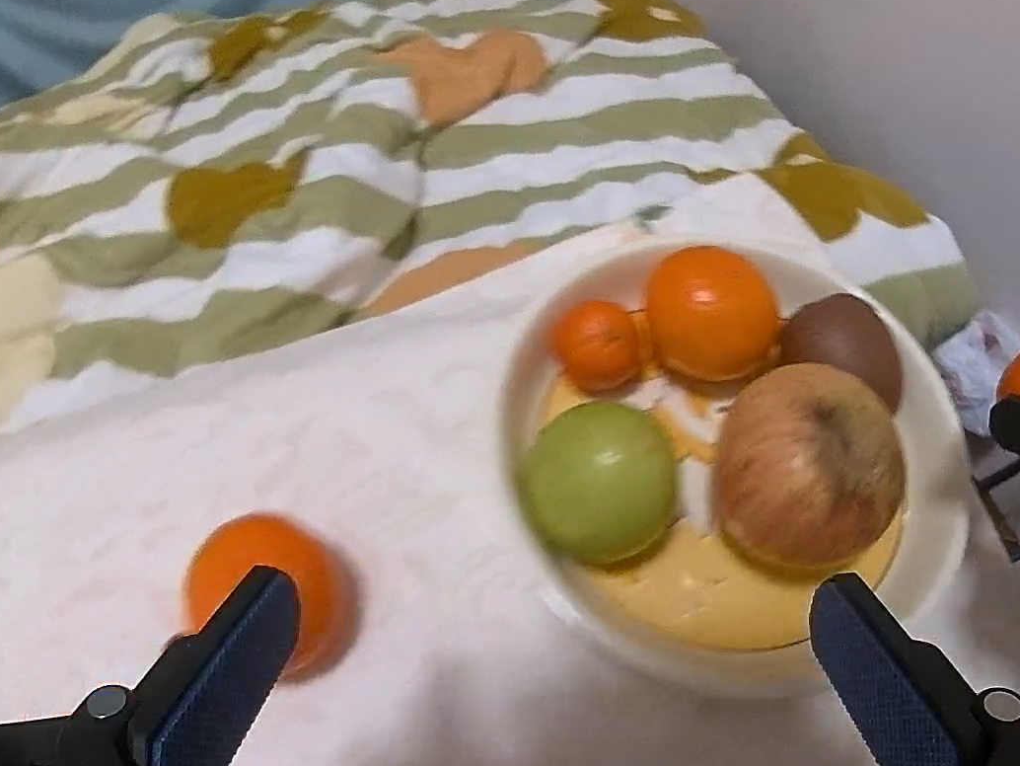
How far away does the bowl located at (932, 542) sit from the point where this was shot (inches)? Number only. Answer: 8.1
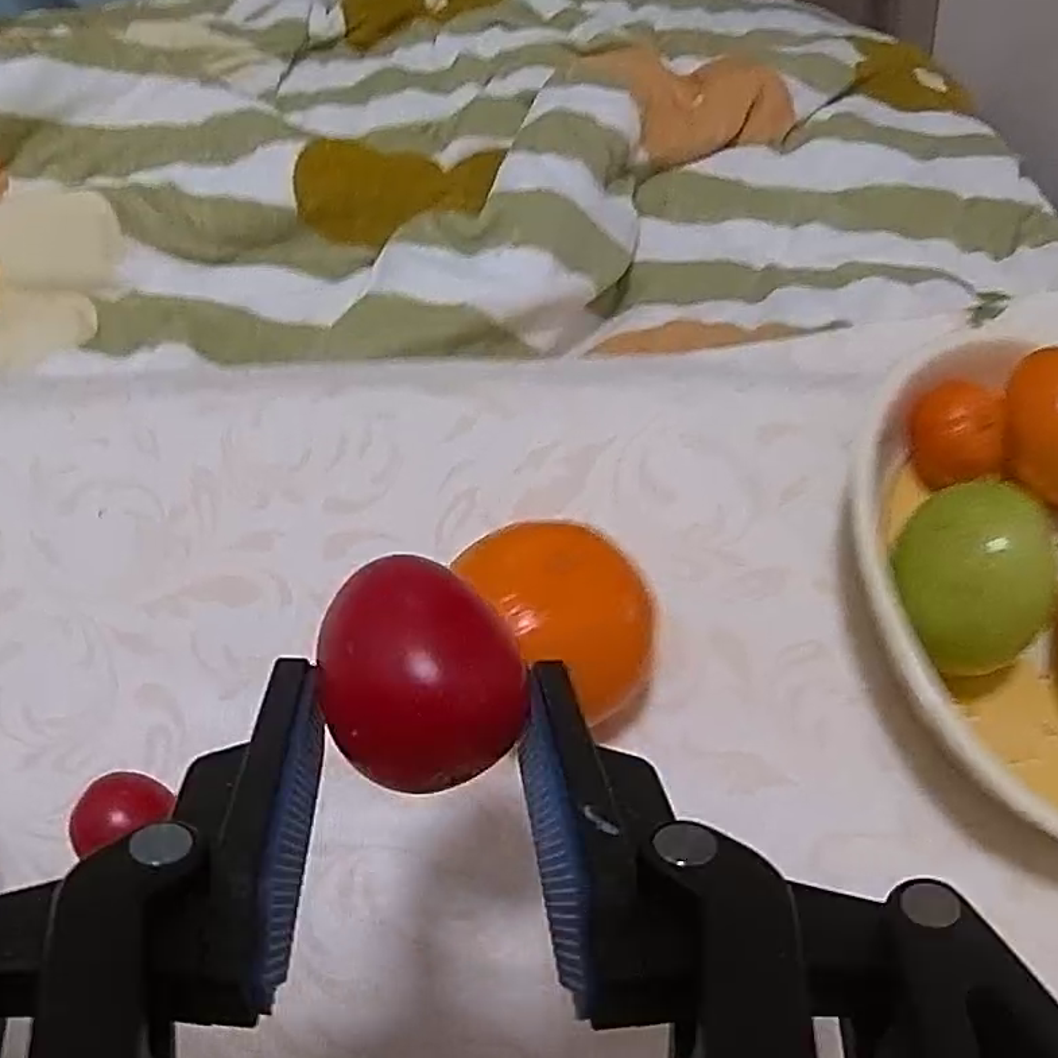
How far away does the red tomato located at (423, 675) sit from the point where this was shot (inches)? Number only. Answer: 4.2
